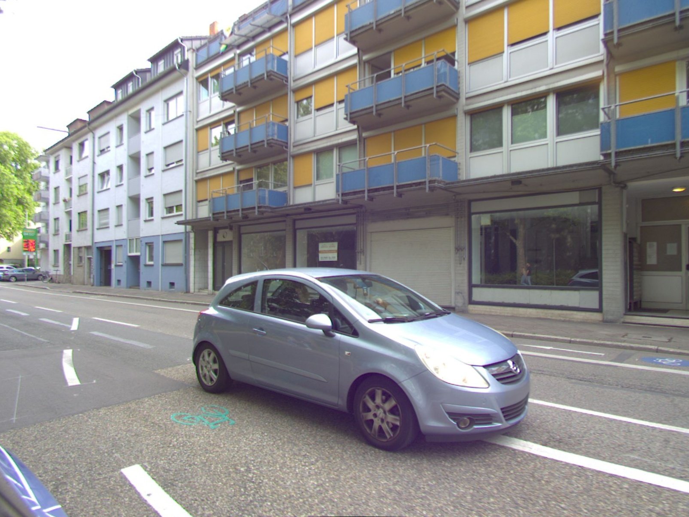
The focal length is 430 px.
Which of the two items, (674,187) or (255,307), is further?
(674,187)

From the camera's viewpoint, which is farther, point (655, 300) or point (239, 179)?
point (239, 179)

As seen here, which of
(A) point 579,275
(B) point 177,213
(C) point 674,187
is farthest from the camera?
(B) point 177,213

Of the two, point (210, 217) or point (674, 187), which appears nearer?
point (674, 187)

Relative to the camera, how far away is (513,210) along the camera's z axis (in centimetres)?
1194

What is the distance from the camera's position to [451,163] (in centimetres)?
1272

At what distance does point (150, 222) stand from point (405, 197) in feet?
63.9

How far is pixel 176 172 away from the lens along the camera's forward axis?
25.0 meters

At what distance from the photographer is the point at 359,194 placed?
1391 centimetres

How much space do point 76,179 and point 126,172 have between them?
34.4ft

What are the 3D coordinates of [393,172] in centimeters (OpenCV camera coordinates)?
(149, -254, 1299)

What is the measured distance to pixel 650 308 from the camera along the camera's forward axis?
11.4 metres

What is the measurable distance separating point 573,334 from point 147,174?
26.8 metres

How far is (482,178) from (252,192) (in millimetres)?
9795

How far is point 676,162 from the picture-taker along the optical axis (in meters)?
9.12

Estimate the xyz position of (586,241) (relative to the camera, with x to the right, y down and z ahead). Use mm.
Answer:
(13237, -924, 23079)

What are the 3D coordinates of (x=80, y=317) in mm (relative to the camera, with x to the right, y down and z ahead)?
(-8217, 1779, 13687)

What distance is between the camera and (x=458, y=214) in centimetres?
1299

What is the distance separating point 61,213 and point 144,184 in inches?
673

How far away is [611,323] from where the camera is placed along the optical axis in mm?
10033

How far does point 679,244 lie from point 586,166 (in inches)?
162

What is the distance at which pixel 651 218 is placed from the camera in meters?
11.8

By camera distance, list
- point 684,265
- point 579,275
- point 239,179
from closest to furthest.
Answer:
point 684,265, point 239,179, point 579,275
